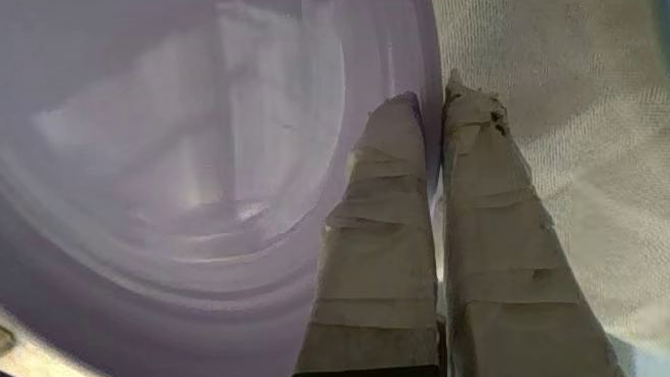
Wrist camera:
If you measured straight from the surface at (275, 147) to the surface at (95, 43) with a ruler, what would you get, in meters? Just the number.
0.066
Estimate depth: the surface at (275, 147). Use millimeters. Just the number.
185
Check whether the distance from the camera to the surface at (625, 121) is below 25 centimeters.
yes
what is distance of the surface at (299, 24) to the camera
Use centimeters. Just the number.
16.4
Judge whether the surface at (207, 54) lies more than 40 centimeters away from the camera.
no
